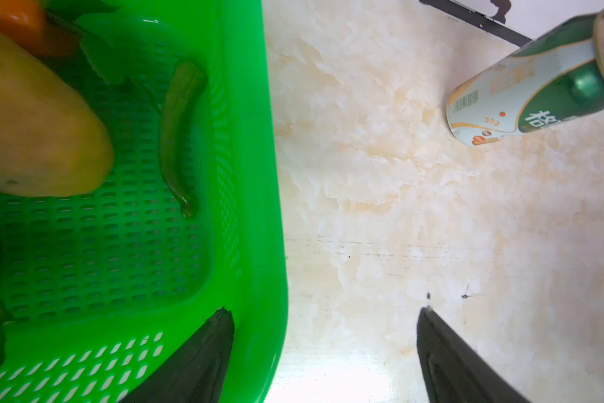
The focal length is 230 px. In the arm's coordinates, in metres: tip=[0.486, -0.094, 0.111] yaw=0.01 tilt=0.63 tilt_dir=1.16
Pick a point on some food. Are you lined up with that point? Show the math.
Food: pixel (53, 153)
Where the gripper would land if lowered straight down: (287, 273)
Error right in the picture ≈ -0.117 m
Error up in the picture ≈ 0.070 m
Picture right, in the arm's axes = (cos(yaw), sin(yaw)) = (cos(0.01), sin(0.01)) = (1.000, 0.010)
Picture up, in the arm's axes = (-sin(yaw), cos(yaw)) = (-0.010, 1.000)
Move = error right · picture right + error up · picture up = -0.117 · (1.000, 0.010) + 0.070 · (-0.010, 1.000) = (-0.118, 0.069) m
Target = tip + move = (0.486, -0.094) + (-0.118, 0.069) = (0.368, -0.025) m
Distance to move = √((-0.118)² + 0.069²) = 0.137 m
Lined up (within 0.02 m)? 0.137 ≥ 0.02, so no
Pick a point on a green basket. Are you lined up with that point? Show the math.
Green basket: pixel (114, 276)
Where the gripper would land if lowered straight down: (287, 273)
Error right in the picture ≈ -0.113 m
Error up in the picture ≈ 0.008 m
Picture right, in the arm's axes = (cos(yaw), sin(yaw)) = (cos(0.01), sin(0.01)) = (1.000, 0.010)
Picture up, in the arm's axes = (-sin(yaw), cos(yaw)) = (-0.010, 1.000)
Move = error right · picture right + error up · picture up = -0.113 · (1.000, 0.010) + 0.008 · (-0.010, 1.000) = (-0.113, 0.007) m
Target = tip + move = (0.486, -0.094) + (-0.113, 0.007) = (0.373, -0.087) m
Distance to move = √((-0.113)² + 0.007²) = 0.113 m
Lined up (within 0.02 m)? 0.113 ≥ 0.02, so no
